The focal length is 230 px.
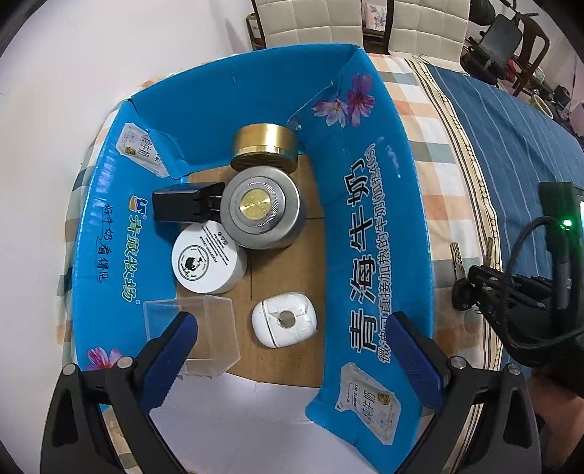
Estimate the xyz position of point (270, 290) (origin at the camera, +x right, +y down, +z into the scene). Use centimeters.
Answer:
(-1.9, 4.8, 20.4)

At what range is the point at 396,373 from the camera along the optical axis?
10.3cm

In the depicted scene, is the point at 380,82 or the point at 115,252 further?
the point at 115,252

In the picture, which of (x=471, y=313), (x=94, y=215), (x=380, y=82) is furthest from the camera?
(x=471, y=313)

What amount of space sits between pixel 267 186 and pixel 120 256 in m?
0.145

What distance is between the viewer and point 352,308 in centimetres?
15.8

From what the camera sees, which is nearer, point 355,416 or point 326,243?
point 355,416

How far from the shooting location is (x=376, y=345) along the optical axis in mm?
125

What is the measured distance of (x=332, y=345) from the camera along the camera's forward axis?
6.89 inches

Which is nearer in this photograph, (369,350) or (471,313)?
(369,350)

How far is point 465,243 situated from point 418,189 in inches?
5.97

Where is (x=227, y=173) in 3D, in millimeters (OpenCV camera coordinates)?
(-69, -68, 236)

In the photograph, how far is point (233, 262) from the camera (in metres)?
0.181

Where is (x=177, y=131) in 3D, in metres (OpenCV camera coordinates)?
(-0.118, -0.112, 0.204)

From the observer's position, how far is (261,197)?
16.7cm

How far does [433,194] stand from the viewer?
211 mm

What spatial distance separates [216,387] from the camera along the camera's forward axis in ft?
0.577

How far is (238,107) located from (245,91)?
0.019 meters

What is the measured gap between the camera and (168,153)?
21.7cm

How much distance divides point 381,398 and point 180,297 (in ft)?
0.660

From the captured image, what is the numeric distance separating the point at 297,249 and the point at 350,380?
0.122 metres

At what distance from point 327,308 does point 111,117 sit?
39.3 centimetres

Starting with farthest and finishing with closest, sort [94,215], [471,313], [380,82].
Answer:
[471,313], [94,215], [380,82]
